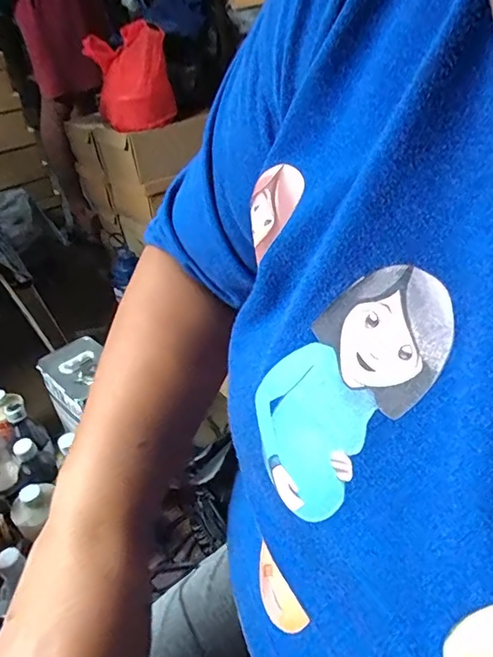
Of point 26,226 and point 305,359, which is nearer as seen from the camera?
point 305,359

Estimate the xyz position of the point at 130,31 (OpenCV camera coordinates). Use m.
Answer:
(-0.225, -0.574, 0.943)

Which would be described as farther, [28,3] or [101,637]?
[28,3]

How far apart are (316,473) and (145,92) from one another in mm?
976

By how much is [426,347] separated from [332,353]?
3.1cm

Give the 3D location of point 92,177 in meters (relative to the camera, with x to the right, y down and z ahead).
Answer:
(-0.372, -0.365, 1.179)

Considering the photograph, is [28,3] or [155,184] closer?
[155,184]

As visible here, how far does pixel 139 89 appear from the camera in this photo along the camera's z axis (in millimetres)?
958

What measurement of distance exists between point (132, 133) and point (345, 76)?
0.877 m

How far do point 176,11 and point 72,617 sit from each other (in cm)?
113.3

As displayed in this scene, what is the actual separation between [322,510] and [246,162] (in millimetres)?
162

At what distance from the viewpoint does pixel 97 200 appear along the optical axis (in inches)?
49.87

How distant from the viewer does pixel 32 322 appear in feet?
3.861

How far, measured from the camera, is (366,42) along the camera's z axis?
0.567 ft

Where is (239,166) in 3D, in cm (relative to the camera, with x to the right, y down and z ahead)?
(-0.3, -8.1, 24.5)

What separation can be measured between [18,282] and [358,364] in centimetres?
100.5

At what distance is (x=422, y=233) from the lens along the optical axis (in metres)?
0.156

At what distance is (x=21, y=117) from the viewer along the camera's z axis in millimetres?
1719

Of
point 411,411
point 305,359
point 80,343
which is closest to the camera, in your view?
point 411,411

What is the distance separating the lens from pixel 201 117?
108.2 centimetres

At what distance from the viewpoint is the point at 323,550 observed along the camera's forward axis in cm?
16.1

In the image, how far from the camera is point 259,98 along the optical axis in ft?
0.720

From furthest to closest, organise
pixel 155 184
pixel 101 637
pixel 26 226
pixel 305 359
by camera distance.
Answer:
pixel 26 226, pixel 155 184, pixel 101 637, pixel 305 359
